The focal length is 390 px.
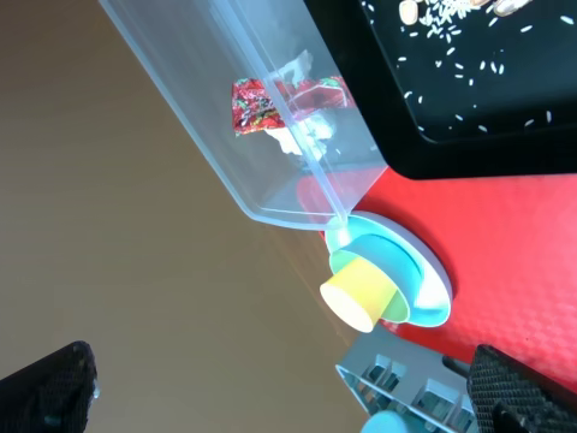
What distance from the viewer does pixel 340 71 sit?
0.972 feet

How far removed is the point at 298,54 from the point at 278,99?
4.05 inches

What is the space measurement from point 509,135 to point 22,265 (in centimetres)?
60.8

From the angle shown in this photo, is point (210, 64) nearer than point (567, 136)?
No

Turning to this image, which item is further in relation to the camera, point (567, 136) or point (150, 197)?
point (150, 197)

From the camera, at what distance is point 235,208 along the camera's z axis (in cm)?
71.2

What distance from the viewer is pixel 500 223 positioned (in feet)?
1.10

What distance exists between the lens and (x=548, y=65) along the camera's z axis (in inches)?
9.18

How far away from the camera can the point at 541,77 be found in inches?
9.45

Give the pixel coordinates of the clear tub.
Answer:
(213, 110)

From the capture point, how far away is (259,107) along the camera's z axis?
38.3cm

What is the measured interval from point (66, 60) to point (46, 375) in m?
0.62

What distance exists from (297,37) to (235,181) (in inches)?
6.60

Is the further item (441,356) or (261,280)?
(261,280)

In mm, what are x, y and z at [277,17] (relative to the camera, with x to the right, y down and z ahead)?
(-10, -182, 355)

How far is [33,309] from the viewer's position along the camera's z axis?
550 millimetres

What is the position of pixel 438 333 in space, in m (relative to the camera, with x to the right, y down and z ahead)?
(0.203, 0.159, 0.533)

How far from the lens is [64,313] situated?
0.57 metres
